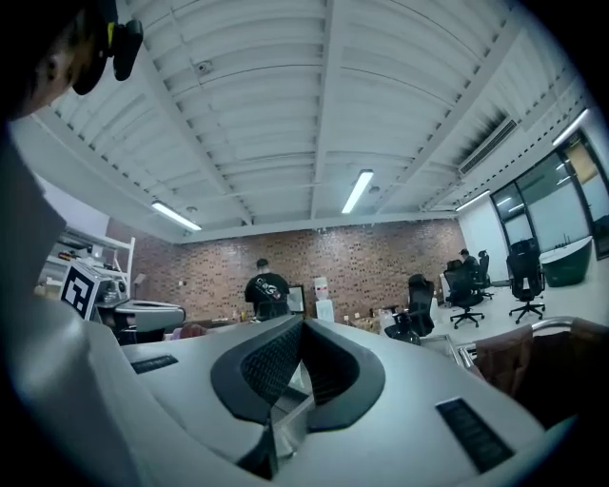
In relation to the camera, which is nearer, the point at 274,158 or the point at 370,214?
the point at 274,158

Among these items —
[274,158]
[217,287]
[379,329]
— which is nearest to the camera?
[274,158]

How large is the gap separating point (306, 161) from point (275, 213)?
2.009 meters

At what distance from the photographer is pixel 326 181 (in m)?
2.870

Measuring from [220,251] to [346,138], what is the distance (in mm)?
4199

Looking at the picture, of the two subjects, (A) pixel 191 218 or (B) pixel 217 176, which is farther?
(A) pixel 191 218

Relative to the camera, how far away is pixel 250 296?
87.44 inches

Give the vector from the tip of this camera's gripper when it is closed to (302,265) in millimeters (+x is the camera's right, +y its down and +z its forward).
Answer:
(38, 436, 3727)

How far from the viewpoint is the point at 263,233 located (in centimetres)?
407.5

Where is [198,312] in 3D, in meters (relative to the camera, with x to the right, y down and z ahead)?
(-3.036, 1.921, 3.535)

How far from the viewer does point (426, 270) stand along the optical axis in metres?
3.673

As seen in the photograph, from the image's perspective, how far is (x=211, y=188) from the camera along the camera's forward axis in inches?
104.12

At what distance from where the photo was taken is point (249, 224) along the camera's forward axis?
406.0cm

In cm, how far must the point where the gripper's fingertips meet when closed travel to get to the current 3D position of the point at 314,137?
248.5

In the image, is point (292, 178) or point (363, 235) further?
point (363, 235)

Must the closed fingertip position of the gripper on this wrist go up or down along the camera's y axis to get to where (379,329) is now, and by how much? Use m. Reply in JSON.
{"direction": "down", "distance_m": 1.865}

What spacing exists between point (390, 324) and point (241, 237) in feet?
14.609

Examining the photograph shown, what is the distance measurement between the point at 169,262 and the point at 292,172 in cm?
496.4

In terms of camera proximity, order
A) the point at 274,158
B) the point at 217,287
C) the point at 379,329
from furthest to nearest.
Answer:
the point at 217,287, the point at 379,329, the point at 274,158

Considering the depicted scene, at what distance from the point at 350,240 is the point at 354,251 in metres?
0.345

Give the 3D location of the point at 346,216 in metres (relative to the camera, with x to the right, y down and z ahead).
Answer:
(1.373, -0.938, 4.146)

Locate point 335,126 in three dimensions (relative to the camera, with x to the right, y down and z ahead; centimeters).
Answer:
(49.7, -174.3, 169.3)

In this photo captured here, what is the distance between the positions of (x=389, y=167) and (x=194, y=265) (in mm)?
5803

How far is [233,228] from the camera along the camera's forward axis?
413.4 centimetres

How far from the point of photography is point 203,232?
13.594 ft

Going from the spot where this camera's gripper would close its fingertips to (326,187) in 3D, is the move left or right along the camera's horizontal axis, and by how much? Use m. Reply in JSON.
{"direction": "right", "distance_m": 0.587}

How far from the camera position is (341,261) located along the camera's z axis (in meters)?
3.839
